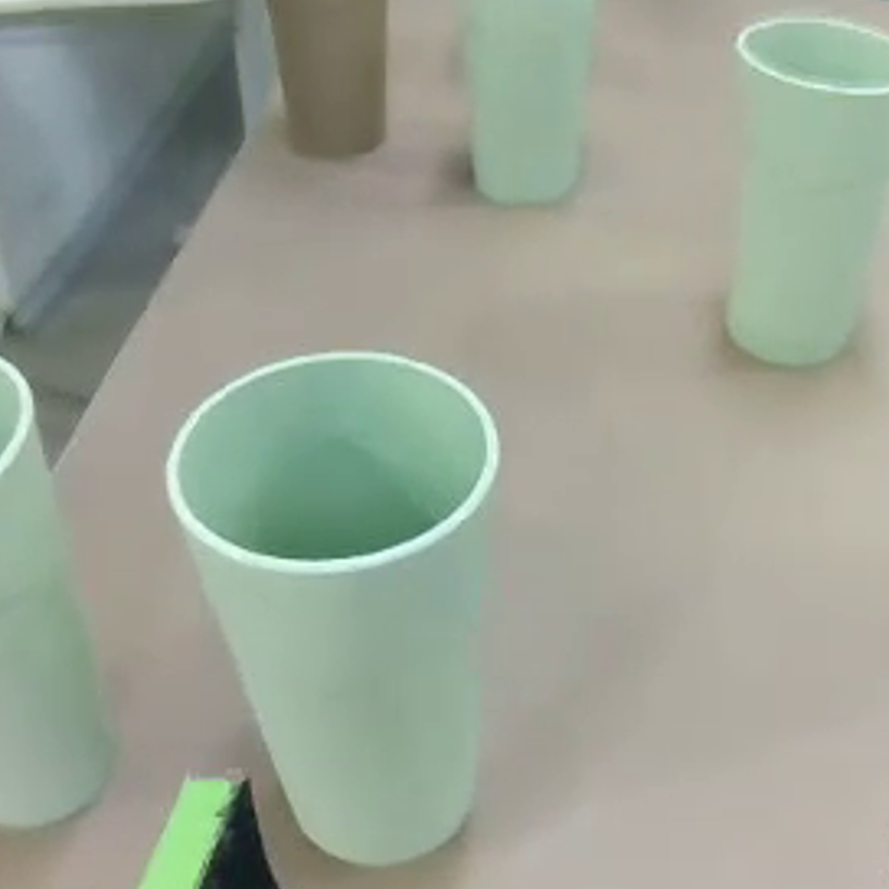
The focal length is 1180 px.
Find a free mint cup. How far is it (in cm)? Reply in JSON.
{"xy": [335, 478], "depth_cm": 36.5}
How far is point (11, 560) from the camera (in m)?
0.33
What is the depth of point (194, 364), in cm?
61.1
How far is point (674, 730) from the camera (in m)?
0.44
